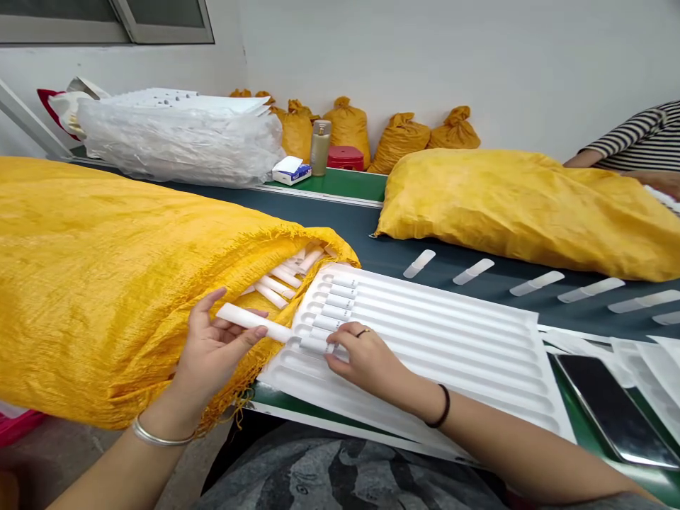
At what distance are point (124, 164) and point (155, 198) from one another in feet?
1.056

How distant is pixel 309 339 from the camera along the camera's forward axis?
34.3 cm

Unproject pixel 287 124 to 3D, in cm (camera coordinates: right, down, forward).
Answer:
(-38.7, -126.6, 160.1)

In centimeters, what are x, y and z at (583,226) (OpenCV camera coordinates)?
(51.4, -8.2, 54.7)

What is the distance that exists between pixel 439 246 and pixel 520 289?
20.7cm

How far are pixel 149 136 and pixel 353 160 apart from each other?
1.360 metres

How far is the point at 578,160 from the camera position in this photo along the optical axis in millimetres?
925

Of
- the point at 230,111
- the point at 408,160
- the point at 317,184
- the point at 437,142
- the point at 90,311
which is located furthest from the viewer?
the point at 437,142

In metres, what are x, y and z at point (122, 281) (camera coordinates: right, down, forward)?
(-0.373, 0.061, 0.336)

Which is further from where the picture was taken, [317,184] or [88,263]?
[317,184]

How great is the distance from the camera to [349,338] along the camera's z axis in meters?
0.306

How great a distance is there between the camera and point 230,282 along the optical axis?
367 mm

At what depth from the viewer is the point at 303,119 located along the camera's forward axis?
1630 mm

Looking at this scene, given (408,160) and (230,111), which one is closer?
(230,111)

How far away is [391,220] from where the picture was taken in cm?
59.2

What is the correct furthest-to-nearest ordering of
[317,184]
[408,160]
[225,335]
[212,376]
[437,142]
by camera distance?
[437,142] > [317,184] > [408,160] > [225,335] > [212,376]

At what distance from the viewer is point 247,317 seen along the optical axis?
0.243 meters

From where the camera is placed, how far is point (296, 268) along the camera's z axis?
46.3cm

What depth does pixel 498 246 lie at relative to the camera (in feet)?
1.929

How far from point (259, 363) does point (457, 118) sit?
8.100 ft

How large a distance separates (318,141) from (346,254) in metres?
0.546

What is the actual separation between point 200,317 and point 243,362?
13.2 centimetres

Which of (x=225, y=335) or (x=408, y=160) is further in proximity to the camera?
(x=408, y=160)
